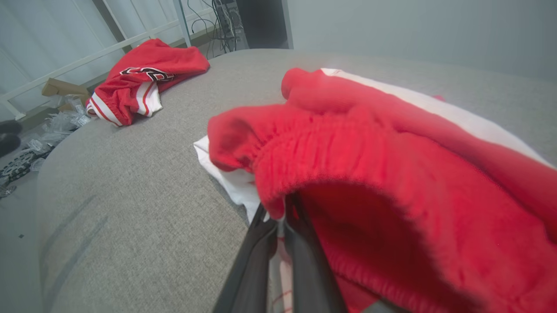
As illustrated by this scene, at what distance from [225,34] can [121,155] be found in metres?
1.03

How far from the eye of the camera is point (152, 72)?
0.33 metres

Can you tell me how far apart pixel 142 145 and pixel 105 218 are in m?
0.09

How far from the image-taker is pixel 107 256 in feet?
0.49

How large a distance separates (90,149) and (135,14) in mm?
1487

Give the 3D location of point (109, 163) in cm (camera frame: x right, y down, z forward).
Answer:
(-18.9, 0.8, 23.6)

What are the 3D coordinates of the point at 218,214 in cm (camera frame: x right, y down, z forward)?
(-4.1, 4.0, 14.7)

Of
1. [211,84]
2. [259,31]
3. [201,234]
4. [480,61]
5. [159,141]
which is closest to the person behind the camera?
[201,234]

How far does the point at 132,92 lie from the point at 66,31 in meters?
1.46

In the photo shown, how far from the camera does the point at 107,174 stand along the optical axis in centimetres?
22.2

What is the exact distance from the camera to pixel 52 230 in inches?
7.43

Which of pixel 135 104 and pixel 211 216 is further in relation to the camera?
pixel 135 104

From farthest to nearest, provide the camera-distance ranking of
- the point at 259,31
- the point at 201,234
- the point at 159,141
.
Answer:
the point at 259,31
the point at 159,141
the point at 201,234

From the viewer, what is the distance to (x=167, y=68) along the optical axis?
1.142ft

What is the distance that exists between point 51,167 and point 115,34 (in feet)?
4.75

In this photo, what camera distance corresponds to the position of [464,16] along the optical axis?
38.3 cm

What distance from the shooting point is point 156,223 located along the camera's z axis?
157mm

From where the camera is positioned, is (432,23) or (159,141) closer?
(159,141)

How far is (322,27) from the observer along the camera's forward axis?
1.979ft

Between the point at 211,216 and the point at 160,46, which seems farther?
the point at 160,46

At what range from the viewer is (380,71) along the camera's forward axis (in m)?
0.27

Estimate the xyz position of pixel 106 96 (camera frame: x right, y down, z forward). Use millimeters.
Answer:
(-225, -78, 277)

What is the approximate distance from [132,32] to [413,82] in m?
1.68
